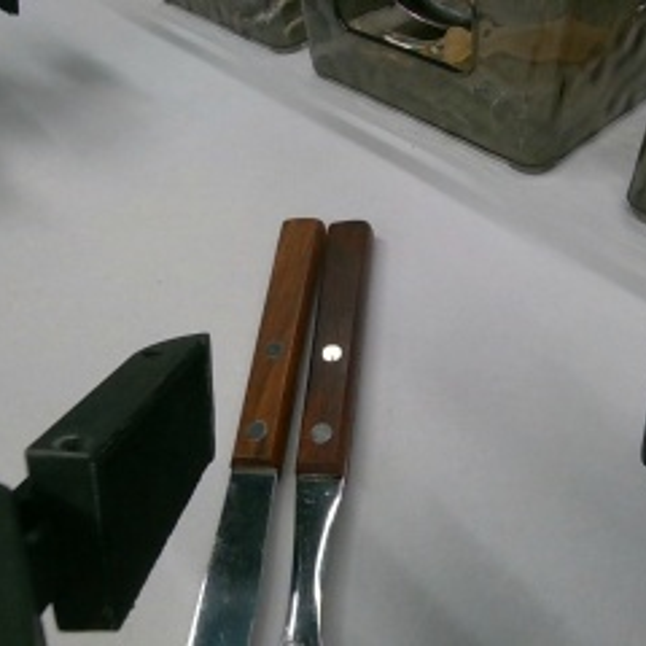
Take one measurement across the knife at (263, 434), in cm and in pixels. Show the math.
True size ~ 1.4 cm
Edges: (237, 429), (287, 439)
Size in the image = sqrt((287 - 237)**2 + (439 - 429)**2) = 51 px
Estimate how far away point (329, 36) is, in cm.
28.0
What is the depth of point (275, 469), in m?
0.153
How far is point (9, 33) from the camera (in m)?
0.405
